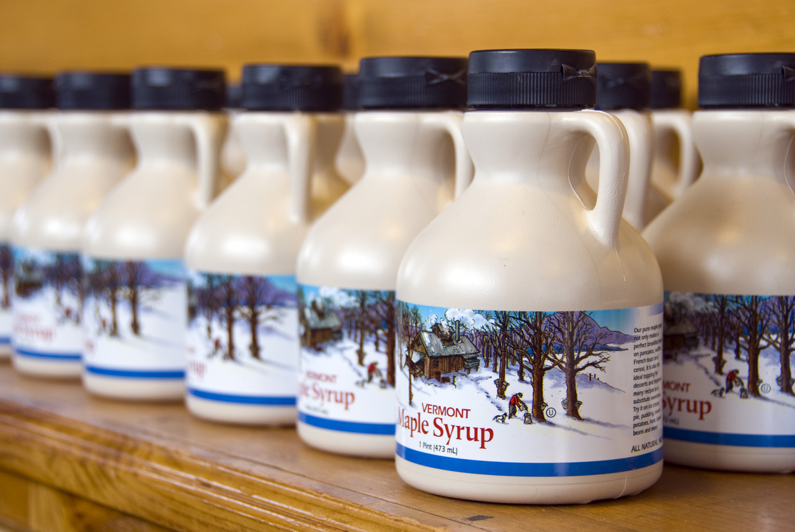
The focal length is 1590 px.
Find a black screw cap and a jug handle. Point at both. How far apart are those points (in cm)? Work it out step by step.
Black screw cap: pixel (531, 79), depth ≈ 56.1 cm
Jug handle: pixel (606, 170), depth ≈ 56.1 cm
Gap in the image plane ≈ 4.2 cm
Depth gap = 56.1 - 56.1 = 0.0 cm
Straight-line distance = √(gap in the image plane² + depth gap²) = √(4.2² + 0.0²) = 4.2 cm
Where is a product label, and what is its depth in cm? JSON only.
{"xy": [529, 390], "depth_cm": 55.4}
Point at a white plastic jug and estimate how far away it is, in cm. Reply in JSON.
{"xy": [533, 305], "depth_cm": 54.9}
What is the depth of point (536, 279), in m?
0.549
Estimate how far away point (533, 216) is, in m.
0.563
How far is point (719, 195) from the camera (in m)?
0.615
